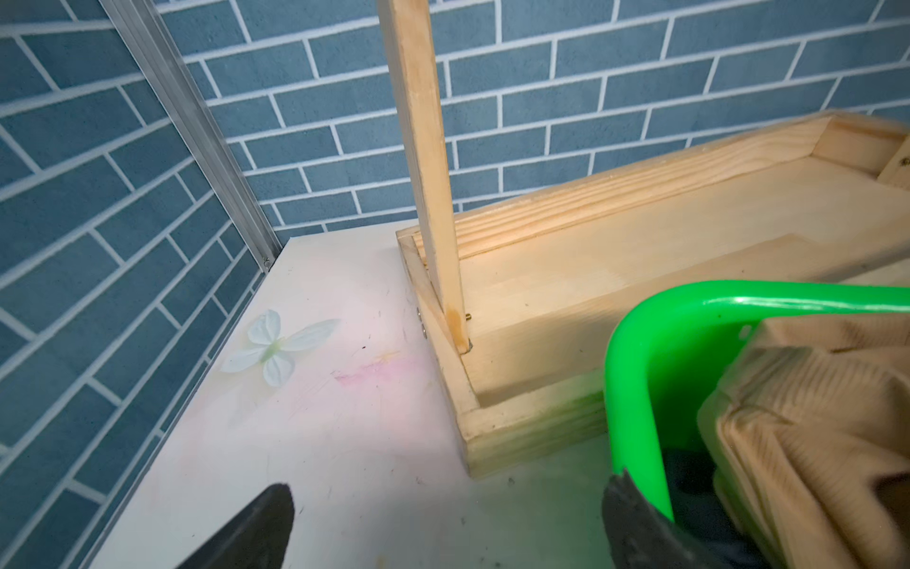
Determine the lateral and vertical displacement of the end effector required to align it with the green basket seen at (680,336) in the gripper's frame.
Right: 10.6 centimetres, then up: 1.2 centimetres.
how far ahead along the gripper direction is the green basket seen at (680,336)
5.9 centimetres.
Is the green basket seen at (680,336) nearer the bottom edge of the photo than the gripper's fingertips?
No.
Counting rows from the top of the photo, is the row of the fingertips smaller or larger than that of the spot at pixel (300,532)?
Smaller.
